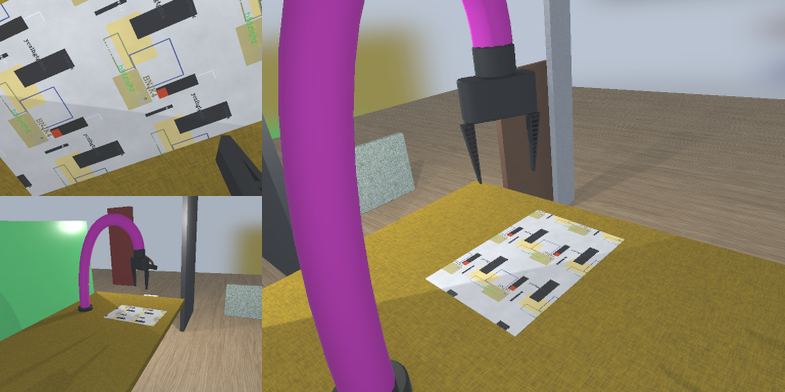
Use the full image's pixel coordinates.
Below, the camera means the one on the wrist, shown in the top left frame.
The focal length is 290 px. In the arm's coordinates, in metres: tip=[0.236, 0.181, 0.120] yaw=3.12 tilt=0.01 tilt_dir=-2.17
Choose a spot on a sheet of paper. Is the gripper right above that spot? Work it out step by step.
Sheet of paper: pixel (124, 52)
Going straight down, the gripper lands at: (102, 29)
Gap right in the image ≈ 0.019 m
Gap up in the image ≈ -0.022 m
Image right, in the arm's axes = (cos(yaw), sin(yaw)) = (cos(3.12), sin(3.12)) = (-1.000, 0.022)
Image up, in the arm's axes = (-sin(yaw), cos(yaw)) = (-0.022, -1.000)
Move = gap right × image right + gap up × image up = 0.019 × (-1.000, 0.022) + (-0.022) × (-0.022, -1.000) = (-0.019, 0.022) m
New position = tip + move = (0.236, 0.181) + (-0.019, 0.022) = (0.217, 0.203) m
Length of the move = √((-0.019)² + 0.022²) = 0.029 m
Lined up (within 0.02 m)? 0.029 ≥ 0.02, so no
